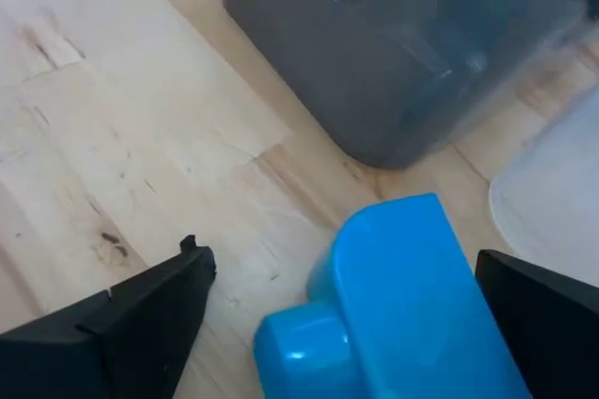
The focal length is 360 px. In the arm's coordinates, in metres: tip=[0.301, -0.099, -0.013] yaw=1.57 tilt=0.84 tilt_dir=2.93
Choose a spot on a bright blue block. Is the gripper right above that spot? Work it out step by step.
Bright blue block: pixel (402, 299)
Spot straight below the gripper: (347, 262)
Gap right in the picture ≈ 0.003 m
Gap up in the picture ≈ -0.016 m
Picture right, in the arm's axes = (cos(yaw), sin(yaw)) = (cos(1.57), sin(1.57)) = (0.001, 1.000)
Picture up, in the arm's axes = (-sin(yaw), cos(yaw)) = (-1.000, 0.001)
Move = gap right · picture right + gap up · picture up = 0.003 · (0.001, 1.000) + (-0.016) · (-1.000, 0.001) = (0.016, 0.003) m
Target = tip + move = (0.301, -0.099) + (0.016, 0.003) = (0.317, -0.096) m
Distance to move = √(0.016² + 0.003²) = 0.016 m
Lined up (within 0.02 m)? 0.016 < 0.02, so yes
